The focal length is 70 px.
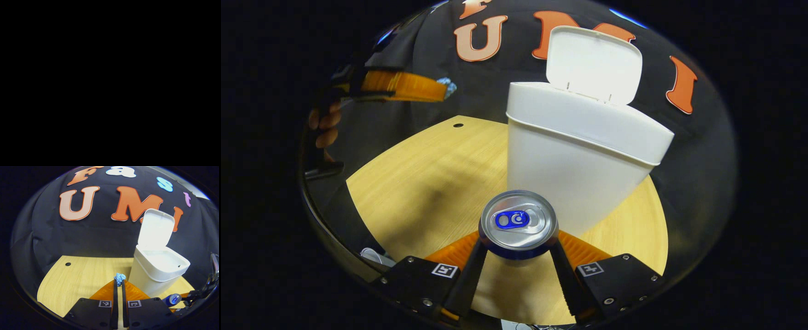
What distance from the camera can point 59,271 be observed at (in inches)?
16.62

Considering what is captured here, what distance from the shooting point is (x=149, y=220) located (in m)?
0.248

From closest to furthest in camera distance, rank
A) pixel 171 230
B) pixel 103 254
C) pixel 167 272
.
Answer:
pixel 167 272 → pixel 171 230 → pixel 103 254

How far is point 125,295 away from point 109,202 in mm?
500

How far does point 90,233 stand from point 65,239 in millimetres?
217

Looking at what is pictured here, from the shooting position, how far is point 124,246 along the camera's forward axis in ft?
1.859

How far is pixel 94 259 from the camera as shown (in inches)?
23.84

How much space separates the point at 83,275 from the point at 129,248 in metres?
0.418

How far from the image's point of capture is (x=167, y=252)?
11.72 inches

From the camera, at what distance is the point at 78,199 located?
342mm

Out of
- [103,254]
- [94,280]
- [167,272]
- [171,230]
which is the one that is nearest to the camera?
[167,272]

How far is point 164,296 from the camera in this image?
23.7 centimetres

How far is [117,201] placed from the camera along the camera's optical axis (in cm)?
37.7

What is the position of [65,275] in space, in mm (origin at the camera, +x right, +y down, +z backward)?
(-308, 206, -404)

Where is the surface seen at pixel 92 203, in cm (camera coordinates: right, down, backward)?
(-11.9, -31.7, -37.0)

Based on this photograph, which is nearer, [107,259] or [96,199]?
[96,199]

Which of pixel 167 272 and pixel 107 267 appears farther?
pixel 107 267

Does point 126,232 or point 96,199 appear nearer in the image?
point 96,199

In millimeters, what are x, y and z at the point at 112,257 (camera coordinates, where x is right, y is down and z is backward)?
(23, 87, -616)

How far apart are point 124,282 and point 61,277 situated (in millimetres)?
462

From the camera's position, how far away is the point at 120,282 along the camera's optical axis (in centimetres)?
12.7

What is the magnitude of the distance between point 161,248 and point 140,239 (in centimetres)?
14.7

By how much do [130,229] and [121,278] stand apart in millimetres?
440
